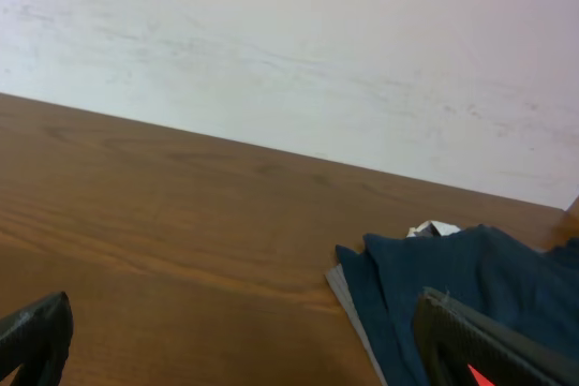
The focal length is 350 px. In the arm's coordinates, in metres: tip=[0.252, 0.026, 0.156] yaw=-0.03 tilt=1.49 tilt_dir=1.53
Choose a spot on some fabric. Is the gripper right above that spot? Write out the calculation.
Fabric: pixel (519, 284)
Going straight down, the gripper lands: below the picture
Error right in the picture ≈ 0.273 m
Error up in the picture ≈ 0.167 m
Picture right, in the arm's axes = (cos(yaw), sin(yaw)) = (cos(-0.03), sin(-0.03)) = (1.000, -0.030)
Picture up, in the arm's axes = (-sin(yaw), cos(yaw)) = (0.030, 1.000)
Move = error right × picture right + error up × picture up = 0.273 × (1.000, -0.030) + 0.167 × (0.030, 1.000) = (0.278, 0.159) m
Goal = tip + move = (0.252, 0.026) + (0.278, 0.159) = (0.530, 0.185) m
Distance to move = √(0.278² + 0.159²) = 0.320 m
Lined up (within 0.02 m)? 0.320 ≥ 0.02, so no
